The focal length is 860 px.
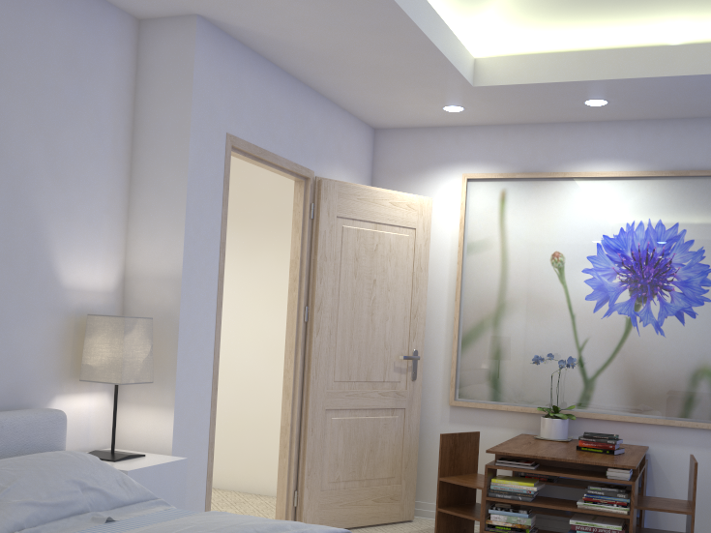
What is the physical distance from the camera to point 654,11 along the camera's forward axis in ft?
14.0

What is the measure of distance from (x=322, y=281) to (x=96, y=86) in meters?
1.71

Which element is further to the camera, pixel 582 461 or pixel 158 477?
pixel 582 461

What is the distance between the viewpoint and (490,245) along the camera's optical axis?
5.34 meters

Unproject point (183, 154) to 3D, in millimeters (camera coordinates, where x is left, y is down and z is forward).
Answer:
(744, -482, 3762)

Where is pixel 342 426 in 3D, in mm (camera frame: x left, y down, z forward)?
(73, 925, 4917)

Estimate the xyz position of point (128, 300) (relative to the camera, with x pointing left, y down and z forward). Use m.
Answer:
(1.01, 0.15, 3.81)

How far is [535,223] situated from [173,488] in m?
2.81

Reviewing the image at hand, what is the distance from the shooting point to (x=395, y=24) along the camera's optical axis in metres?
3.77

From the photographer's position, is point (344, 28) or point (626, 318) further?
point (626, 318)

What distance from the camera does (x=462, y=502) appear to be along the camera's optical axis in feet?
16.2

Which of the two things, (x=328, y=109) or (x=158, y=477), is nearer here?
(x=158, y=477)

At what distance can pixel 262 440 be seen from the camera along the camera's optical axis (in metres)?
5.84

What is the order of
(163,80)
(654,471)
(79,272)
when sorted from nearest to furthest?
(79,272) < (163,80) < (654,471)

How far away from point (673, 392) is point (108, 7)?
141 inches

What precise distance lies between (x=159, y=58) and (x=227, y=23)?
0.34 m

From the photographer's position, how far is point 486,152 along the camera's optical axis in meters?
5.42

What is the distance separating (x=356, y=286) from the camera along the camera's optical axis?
5.00 meters

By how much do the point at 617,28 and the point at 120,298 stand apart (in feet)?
9.10

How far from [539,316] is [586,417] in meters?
0.66

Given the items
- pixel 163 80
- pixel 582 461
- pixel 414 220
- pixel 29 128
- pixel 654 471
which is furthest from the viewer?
pixel 414 220

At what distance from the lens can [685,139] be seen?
497 centimetres

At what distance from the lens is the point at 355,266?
500cm
